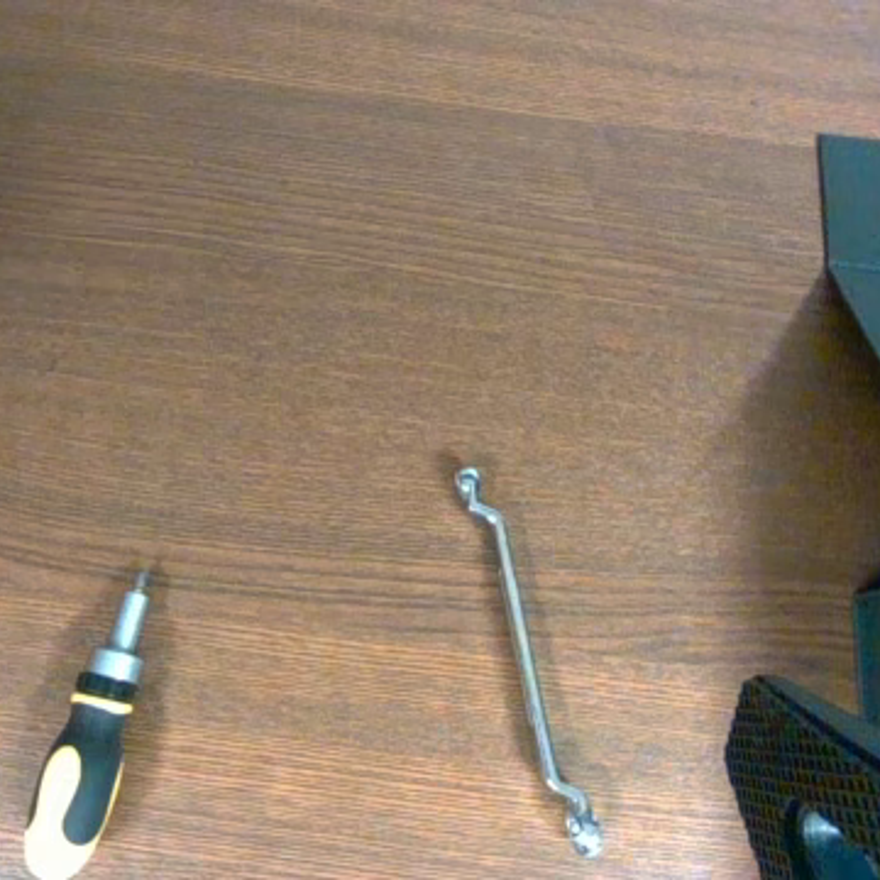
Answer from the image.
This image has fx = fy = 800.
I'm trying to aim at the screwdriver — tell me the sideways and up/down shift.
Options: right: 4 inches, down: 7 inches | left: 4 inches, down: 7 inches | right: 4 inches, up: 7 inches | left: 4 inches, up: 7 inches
left: 4 inches, down: 7 inches
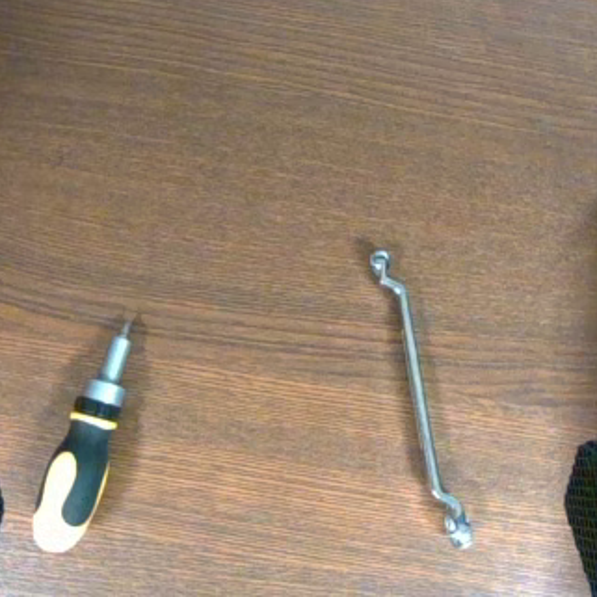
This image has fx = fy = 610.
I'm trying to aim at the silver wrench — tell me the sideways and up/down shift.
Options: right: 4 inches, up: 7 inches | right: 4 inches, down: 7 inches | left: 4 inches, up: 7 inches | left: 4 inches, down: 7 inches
right: 4 inches, down: 7 inches
